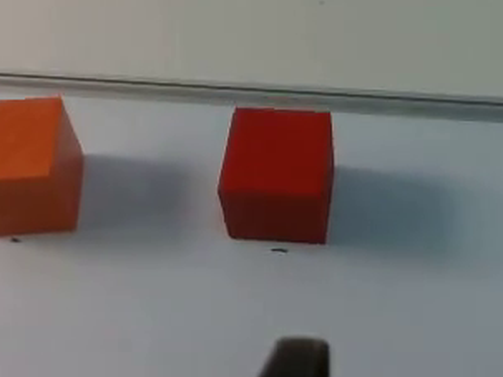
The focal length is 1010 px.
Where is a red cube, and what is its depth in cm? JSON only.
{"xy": [276, 178], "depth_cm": 47.7}
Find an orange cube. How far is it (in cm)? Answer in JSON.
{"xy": [14, 180], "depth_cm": 48.2}
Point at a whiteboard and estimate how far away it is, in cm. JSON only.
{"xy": [58, 371], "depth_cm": 47.9}
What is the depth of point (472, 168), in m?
0.539
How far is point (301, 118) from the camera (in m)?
0.497
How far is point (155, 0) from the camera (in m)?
0.625
